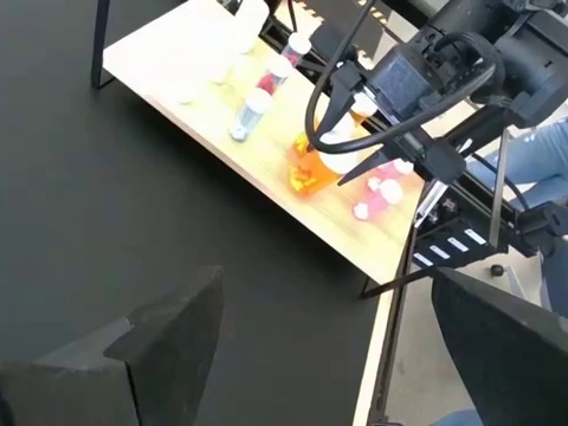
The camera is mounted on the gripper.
Depth estimate for the amber medicine bottle at <310, 166>, please. [centimeters] Format: JSON
Answer:
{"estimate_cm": 41.8}
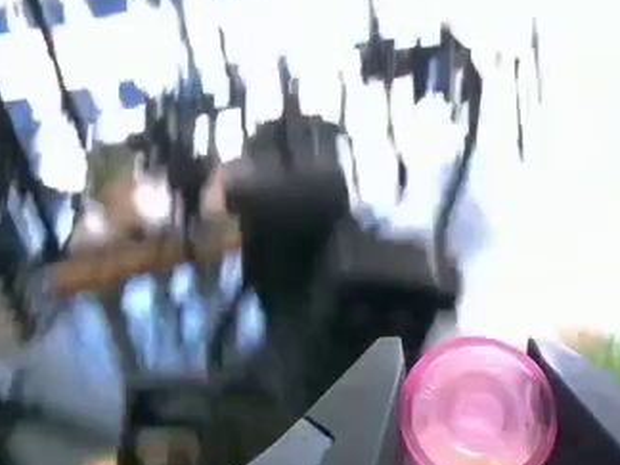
Depth estimate for the pink bottle at <473, 431>, please. [centimeters] Format: JSON
Answer:
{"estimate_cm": 8.0}
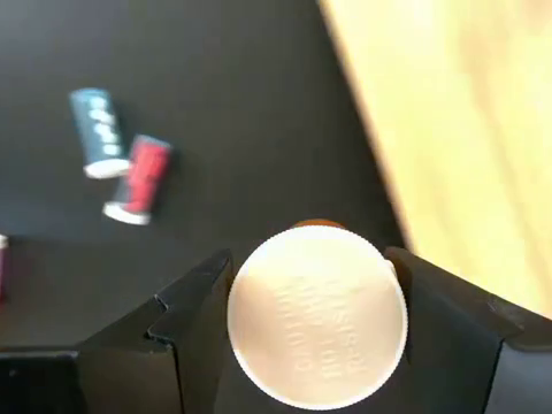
Depth estimate for the white-capped amber-orange pill bottle at <317, 316>, please. [centimeters] Format: JSON
Answer:
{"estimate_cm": 9.1}
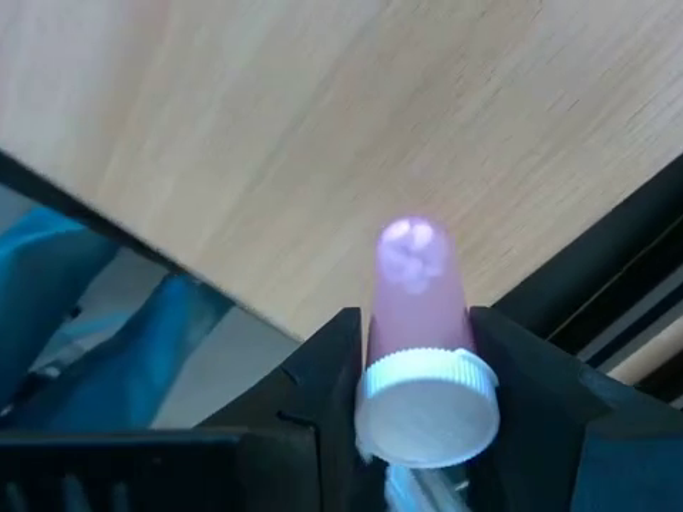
Depth estimate for the bottle at <416, 305>, please. [centimeters] Format: JSON
Answer:
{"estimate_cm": 9.5}
